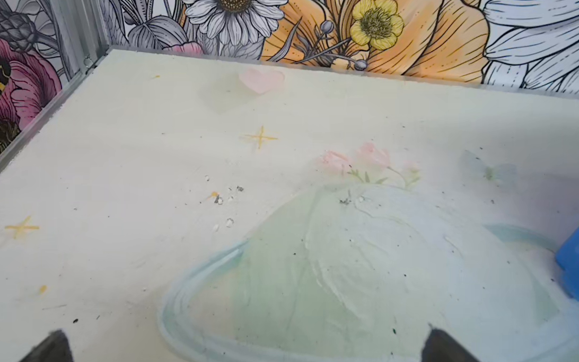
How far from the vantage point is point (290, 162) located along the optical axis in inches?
12.03

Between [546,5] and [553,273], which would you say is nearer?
[553,273]

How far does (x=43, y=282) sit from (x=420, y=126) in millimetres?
329

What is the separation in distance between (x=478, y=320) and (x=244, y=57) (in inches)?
14.11

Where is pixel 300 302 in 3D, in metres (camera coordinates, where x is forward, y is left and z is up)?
(0.225, -0.005, -0.068)

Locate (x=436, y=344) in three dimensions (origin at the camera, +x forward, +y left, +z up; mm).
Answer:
(100, -37, -39)

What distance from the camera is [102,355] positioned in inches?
7.49

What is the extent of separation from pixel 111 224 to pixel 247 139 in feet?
0.43

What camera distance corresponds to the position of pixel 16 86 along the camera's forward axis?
1.114 feet

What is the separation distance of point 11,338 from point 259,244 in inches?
5.94

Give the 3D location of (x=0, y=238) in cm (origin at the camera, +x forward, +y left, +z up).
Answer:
(22.6, 19.8, -3.7)

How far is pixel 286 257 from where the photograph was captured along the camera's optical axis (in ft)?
0.80

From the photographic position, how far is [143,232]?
0.24 meters

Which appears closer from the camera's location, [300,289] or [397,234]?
[300,289]

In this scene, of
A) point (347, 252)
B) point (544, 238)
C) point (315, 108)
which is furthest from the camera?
point (315, 108)

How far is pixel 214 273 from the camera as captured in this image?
0.23 meters

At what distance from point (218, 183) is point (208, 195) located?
0.045ft

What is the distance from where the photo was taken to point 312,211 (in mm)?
273

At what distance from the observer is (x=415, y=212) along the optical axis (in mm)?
283

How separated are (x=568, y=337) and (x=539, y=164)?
0.15 metres

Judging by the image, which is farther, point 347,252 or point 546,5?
point 546,5

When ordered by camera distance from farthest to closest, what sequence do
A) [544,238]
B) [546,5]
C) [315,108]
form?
[546,5] > [315,108] > [544,238]

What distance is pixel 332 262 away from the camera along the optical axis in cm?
24.6
